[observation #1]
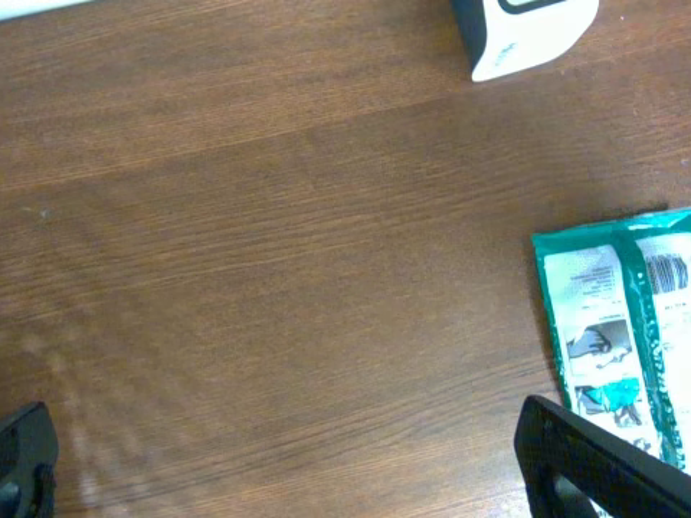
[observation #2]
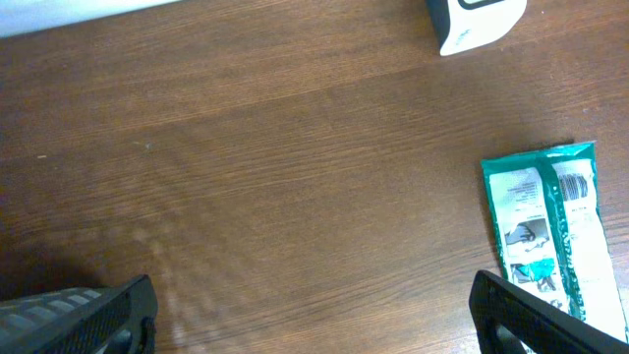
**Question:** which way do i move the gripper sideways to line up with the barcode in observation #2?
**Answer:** right

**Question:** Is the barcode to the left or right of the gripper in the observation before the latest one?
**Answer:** right

